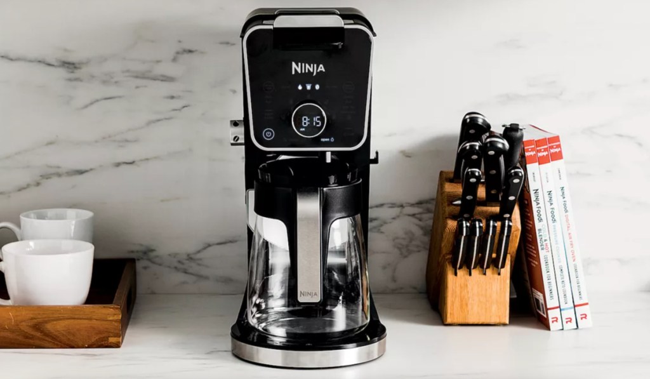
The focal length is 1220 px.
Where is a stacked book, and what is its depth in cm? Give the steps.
Position in the image: (551, 237)
Edge pixels: (536, 127), (563, 328)
Apparent size = √((563 − 536)² + (328 − 127)²) = 203 px
Actual size ≈ 24.0 cm
Depth = focal length × actual size ÷ apparent size = 1220 × 24.0 ÷ 203 = 144.2 cm
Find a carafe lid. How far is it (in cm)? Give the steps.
Position in the image: (308, 172)
Edge pixels: (259, 172), (357, 173)
Apparent size = √((357 − 259)² + (173 − 172)²) = 98 px
Actual size ≈ 10.7 cm
Depth = focal length × actual size ÷ apparent size = 1220 × 10.7 ÷ 98 = 133.2 cm
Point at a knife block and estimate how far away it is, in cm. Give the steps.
Position in the image: (465, 287)
Edge pixels: (450, 171), (477, 323)
Apparent size = √((477 − 450)² + (323 − 171)²) = 154 px
Actual size ≈ 18.3 cm
Depth = focal length × actual size ÷ apparent size = 1220 × 18.3 ÷ 154 = 145.0 cm
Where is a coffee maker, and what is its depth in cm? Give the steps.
Position in the image: (305, 190)
Edge pixels: (305, 10), (308, 367)
Apparent size = √((308 − 305)² + (367 − 10)²) = 357 px
Actual size ≈ 38.7 cm
Depth = focal length × actual size ÷ apparent size = 1220 × 38.7 ÷ 357 = 132.3 cm
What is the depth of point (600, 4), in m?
1.523
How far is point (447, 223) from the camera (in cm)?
143.8
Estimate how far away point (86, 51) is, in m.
1.512
